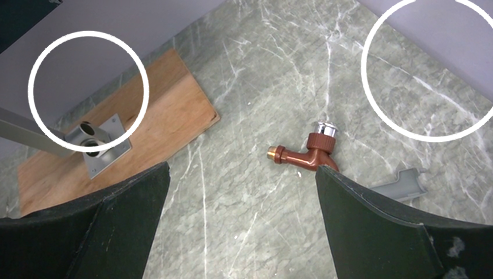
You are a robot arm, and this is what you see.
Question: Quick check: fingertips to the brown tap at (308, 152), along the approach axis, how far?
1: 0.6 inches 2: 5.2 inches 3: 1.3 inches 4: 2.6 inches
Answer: 2

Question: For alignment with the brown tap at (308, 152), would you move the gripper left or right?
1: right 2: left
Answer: 1

